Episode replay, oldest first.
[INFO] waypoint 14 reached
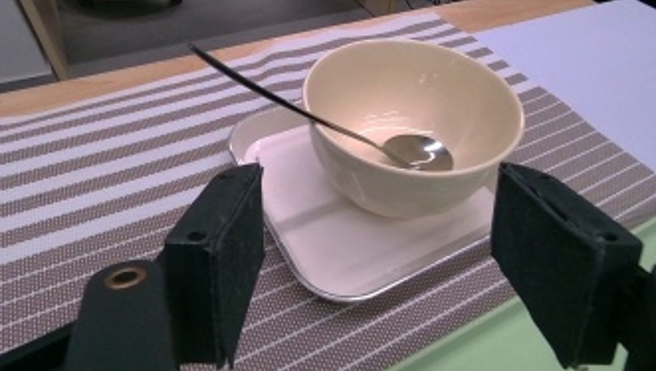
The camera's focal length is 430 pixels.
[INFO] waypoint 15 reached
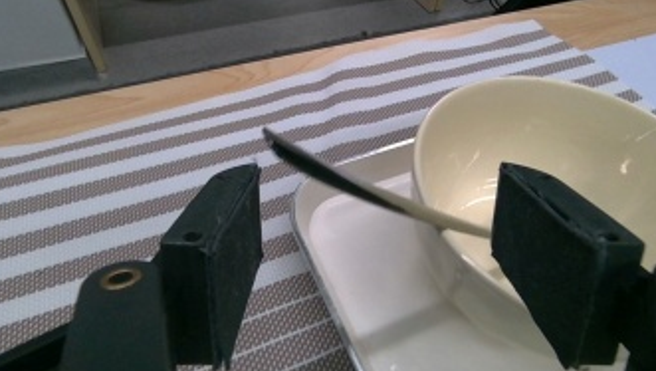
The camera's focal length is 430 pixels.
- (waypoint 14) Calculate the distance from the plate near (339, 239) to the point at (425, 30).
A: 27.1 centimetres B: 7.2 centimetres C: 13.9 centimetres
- A: 27.1 centimetres
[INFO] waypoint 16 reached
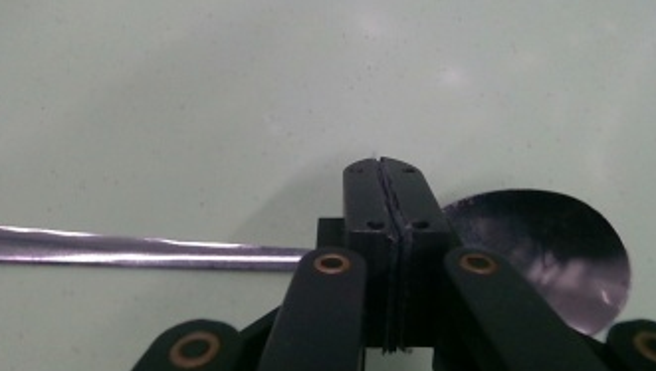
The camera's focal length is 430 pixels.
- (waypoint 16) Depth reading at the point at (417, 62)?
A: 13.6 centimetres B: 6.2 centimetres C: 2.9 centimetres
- A: 13.6 centimetres
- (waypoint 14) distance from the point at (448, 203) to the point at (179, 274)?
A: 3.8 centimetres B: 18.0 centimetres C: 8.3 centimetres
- B: 18.0 centimetres
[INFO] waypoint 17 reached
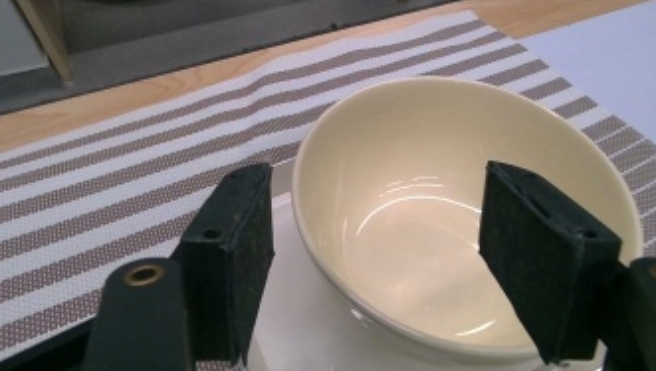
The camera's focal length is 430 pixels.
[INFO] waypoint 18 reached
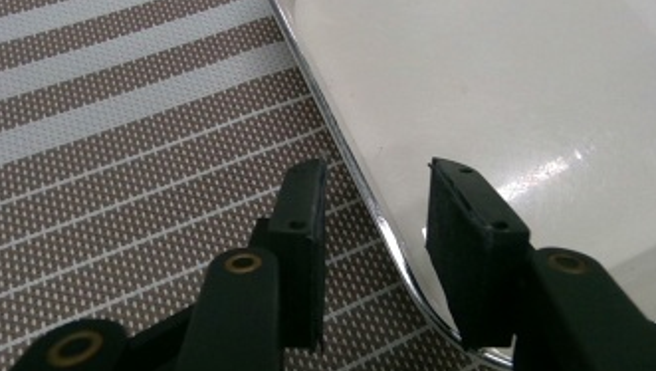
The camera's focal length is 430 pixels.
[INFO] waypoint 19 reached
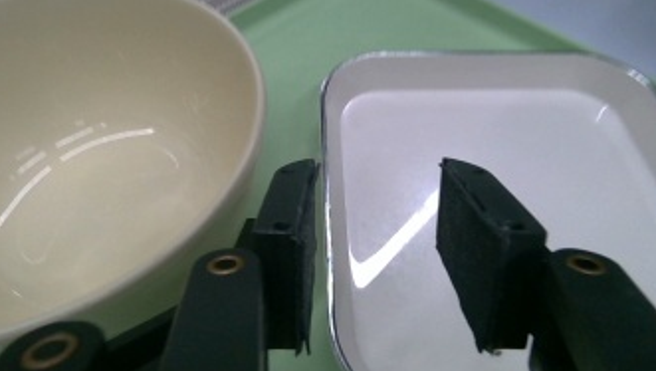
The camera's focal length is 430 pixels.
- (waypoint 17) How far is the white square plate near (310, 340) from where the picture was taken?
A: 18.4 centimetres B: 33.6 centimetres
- A: 18.4 centimetres
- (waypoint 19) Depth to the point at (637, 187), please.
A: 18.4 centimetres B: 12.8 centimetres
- A: 18.4 centimetres
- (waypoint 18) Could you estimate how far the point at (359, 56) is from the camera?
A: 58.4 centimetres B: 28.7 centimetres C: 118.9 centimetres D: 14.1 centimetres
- D: 14.1 centimetres
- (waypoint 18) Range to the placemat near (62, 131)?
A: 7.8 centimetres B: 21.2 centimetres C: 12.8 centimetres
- C: 12.8 centimetres
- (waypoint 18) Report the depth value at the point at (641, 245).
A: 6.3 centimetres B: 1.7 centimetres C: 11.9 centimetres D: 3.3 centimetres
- C: 11.9 centimetres
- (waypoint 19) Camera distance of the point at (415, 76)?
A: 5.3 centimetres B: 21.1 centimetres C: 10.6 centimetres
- B: 21.1 centimetres
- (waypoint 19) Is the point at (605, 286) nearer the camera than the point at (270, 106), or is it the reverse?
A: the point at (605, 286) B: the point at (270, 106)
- A: the point at (605, 286)
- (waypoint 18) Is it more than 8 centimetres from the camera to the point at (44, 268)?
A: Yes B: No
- A: Yes
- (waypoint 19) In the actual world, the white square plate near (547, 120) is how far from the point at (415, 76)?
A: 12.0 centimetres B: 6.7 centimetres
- B: 6.7 centimetres
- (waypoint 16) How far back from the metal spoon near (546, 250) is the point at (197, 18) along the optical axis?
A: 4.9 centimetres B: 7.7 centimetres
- A: 4.9 centimetres
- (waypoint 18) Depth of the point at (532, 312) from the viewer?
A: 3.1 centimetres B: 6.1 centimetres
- B: 6.1 centimetres
